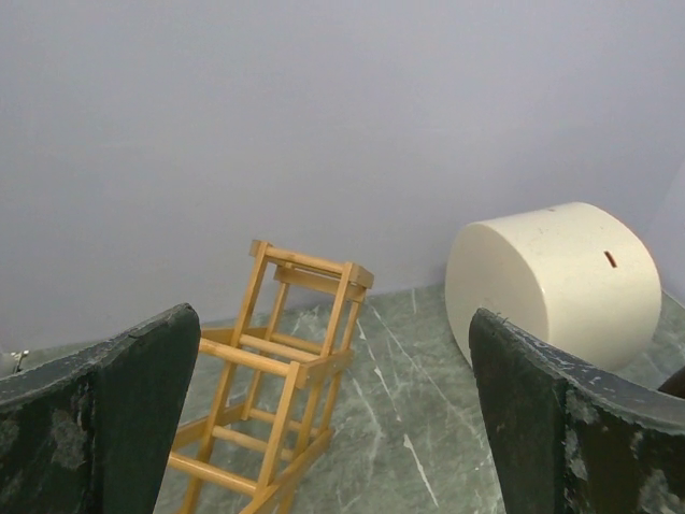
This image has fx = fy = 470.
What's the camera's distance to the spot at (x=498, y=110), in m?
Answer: 0.694
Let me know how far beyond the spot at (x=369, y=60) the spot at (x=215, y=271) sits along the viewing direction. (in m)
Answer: 0.124
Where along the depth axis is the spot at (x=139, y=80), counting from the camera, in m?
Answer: 0.546
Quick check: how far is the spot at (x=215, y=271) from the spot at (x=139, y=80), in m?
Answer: 0.294
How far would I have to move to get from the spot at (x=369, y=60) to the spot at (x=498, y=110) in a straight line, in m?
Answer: 0.223
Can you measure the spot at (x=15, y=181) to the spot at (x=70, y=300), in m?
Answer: 0.194
